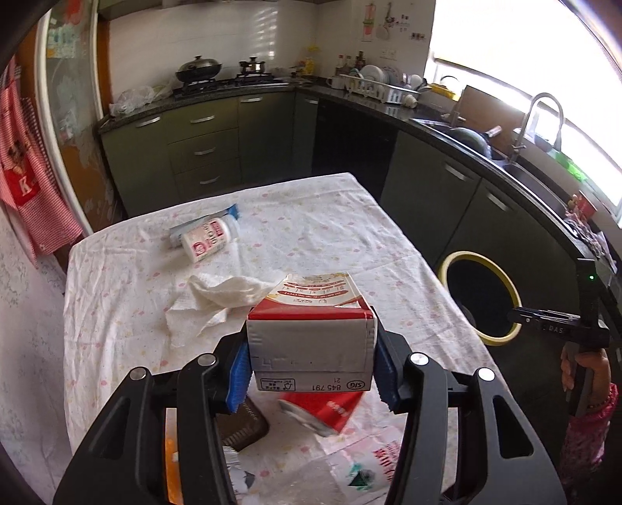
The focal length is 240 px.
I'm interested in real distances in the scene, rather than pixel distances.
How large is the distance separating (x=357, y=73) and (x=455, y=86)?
60.7cm

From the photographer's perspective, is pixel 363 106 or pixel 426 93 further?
pixel 426 93

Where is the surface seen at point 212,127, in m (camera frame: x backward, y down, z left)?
(-1.229, -0.789, 0.587)

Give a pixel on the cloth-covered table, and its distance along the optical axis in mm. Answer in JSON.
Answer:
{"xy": [331, 233], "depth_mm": 399}

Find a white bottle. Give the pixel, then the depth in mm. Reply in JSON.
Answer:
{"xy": [210, 239], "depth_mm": 321}

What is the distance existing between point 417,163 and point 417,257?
63.3 cm

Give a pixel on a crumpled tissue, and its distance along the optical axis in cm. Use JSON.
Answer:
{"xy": [222, 299], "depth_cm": 26.9}

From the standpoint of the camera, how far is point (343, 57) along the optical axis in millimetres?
1303

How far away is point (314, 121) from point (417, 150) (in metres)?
0.75

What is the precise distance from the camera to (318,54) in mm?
1494

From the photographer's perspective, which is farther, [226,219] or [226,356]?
[226,219]

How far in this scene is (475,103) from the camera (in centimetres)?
83.8

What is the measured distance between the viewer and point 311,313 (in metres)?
0.09

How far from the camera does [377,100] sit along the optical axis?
1.12 metres

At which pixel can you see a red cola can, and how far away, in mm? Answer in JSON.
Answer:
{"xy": [331, 412], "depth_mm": 162}

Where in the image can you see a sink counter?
(505, 163)

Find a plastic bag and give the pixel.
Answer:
(369, 462)

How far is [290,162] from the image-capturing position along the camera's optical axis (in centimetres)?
171.8

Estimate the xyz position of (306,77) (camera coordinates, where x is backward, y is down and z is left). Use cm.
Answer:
(-157.4, -147.2, 1.2)

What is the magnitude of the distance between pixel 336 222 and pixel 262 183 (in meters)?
1.44

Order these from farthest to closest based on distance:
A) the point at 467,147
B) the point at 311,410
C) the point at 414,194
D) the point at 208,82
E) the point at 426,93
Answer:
the point at 208,82, the point at 426,93, the point at 414,194, the point at 467,147, the point at 311,410

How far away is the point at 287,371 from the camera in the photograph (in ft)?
0.29

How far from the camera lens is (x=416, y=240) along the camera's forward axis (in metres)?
0.99
